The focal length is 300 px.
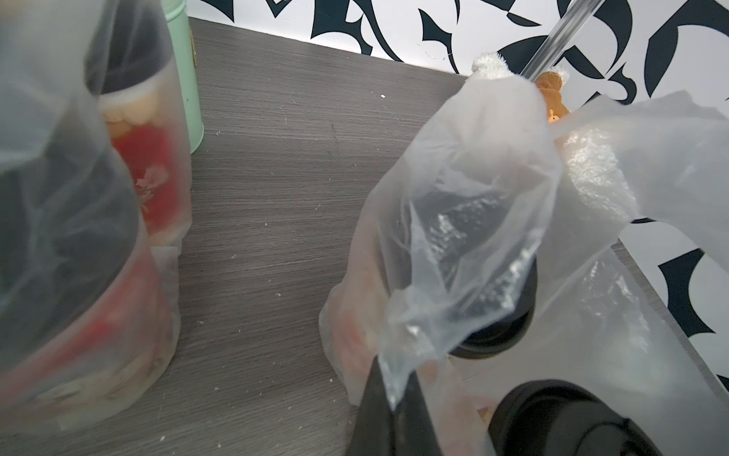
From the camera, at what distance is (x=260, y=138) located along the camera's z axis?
0.367 metres

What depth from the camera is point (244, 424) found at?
23.9 cm

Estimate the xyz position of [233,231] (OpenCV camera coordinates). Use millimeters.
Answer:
(-125, 2, 302)

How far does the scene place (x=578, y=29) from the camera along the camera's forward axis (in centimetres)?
60.7

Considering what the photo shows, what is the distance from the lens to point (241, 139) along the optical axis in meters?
0.356

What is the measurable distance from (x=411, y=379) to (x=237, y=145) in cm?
33.5

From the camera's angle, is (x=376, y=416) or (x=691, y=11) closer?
(x=376, y=416)

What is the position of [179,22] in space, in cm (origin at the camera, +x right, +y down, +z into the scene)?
(-13.2, -13.8, 21.6)

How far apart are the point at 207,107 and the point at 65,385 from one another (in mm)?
305

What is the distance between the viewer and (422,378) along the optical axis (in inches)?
3.46

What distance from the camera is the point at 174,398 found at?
0.764ft

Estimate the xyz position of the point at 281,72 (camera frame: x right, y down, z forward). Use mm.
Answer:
(-122, -218, 442)

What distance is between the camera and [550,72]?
49.5cm

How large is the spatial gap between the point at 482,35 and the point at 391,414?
729mm

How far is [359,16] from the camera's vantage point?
0.516 metres

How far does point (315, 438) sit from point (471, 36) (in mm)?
696

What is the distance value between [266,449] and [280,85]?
1.293 ft

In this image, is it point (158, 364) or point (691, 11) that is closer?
point (158, 364)

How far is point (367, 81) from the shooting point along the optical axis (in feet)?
1.667

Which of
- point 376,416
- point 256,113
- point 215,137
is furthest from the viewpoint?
point 256,113

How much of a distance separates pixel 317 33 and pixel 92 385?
540 mm

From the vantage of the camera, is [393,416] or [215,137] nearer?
[393,416]

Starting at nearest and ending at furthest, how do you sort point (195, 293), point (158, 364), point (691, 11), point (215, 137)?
1. point (158, 364)
2. point (195, 293)
3. point (215, 137)
4. point (691, 11)
